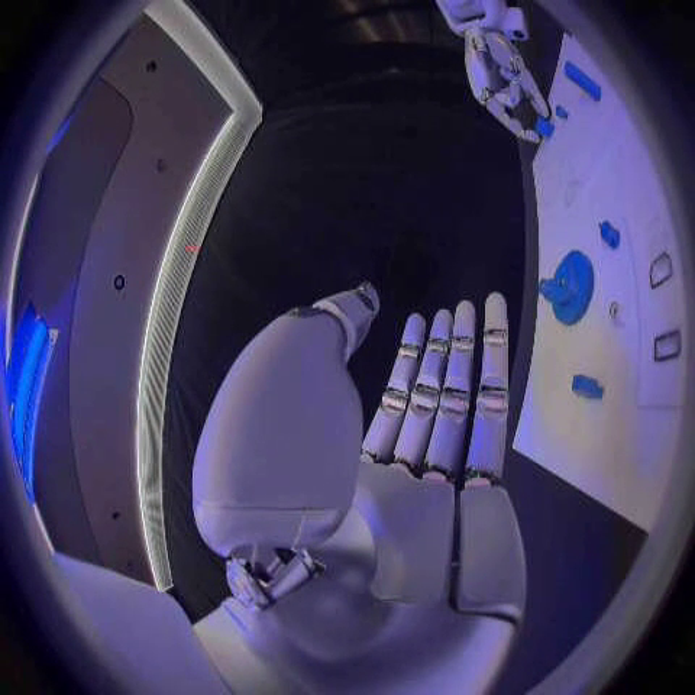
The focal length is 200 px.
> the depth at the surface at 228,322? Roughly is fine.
~66 cm
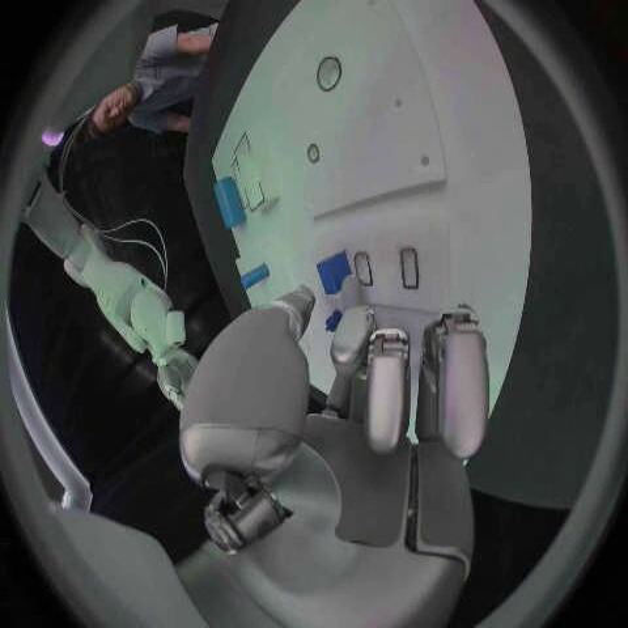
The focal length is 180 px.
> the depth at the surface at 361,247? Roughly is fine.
~13 cm
